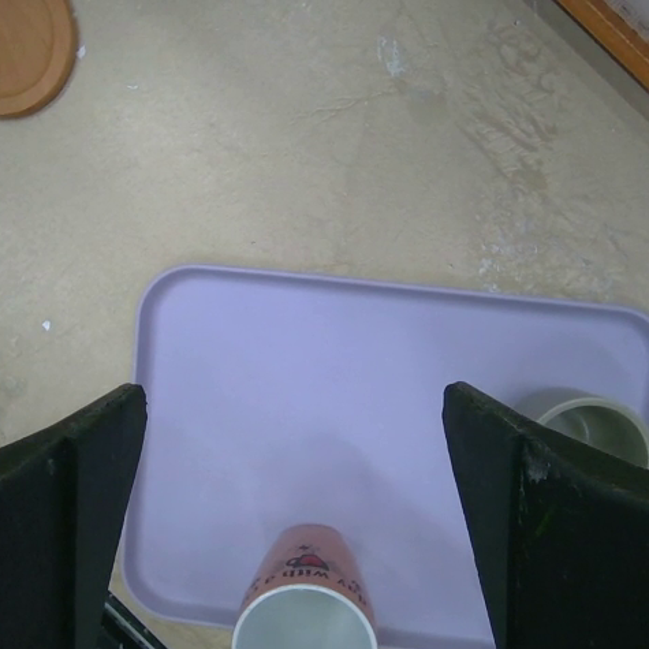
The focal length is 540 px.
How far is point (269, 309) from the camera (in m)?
0.321
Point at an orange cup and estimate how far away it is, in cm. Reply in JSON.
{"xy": [305, 607], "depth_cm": 31.7}
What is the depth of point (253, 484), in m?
0.331
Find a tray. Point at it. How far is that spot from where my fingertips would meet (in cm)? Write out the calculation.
Where the fingertips would meet: pixel (293, 392), depth ≈ 15.0 cm
Tray: pixel (295, 385), depth ≈ 32.4 cm
Forward = object depth - fingertip depth = 32.4 - 15.0 = 17.4 cm
Right of the fingertips ≈ 0.0 cm
Down from the fingertips ≈ 1.5 cm
Distance = √(forward² + right² + down²) = √(17.4² + 0.0² + 1.5²) = 17.5 cm
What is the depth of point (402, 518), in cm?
32.7
